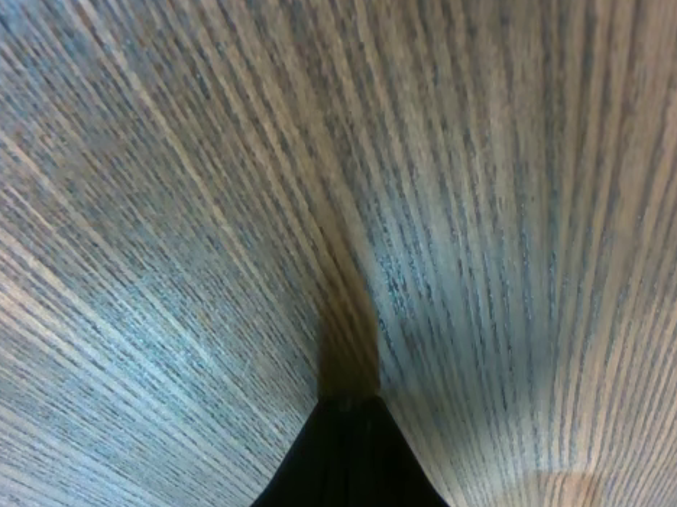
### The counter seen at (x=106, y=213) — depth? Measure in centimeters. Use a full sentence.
In this image, the depth of the counter seen at (x=106, y=213) is roughly 6.2 cm.

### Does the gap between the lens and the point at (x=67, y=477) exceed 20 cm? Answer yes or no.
no

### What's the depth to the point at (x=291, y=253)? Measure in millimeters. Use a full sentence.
The depth of the point at (x=291, y=253) is 71 mm.

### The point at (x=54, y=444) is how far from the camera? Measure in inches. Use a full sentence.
The distance between the lens and the point at (x=54, y=444) is 3.7 in.

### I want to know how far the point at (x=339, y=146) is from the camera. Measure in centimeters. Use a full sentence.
The point at (x=339, y=146) appears at a camera distance of 6.1 cm.

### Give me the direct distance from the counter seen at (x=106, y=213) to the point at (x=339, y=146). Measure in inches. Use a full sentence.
Measured point to point, the counter seen at (x=106, y=213) and the point at (x=339, y=146) are 1.3 in apart.

